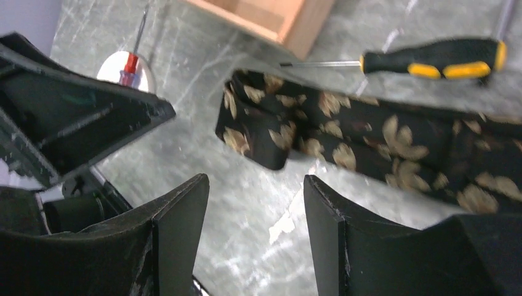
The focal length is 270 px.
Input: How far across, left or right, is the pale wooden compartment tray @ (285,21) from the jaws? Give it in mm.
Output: right 20 millimetres
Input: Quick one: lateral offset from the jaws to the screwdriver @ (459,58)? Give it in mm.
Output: right 126 millimetres
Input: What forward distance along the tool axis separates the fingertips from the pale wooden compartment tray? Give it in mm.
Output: 113 millimetres
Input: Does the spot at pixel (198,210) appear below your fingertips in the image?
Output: yes
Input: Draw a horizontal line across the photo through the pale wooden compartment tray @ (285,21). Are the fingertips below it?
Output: yes
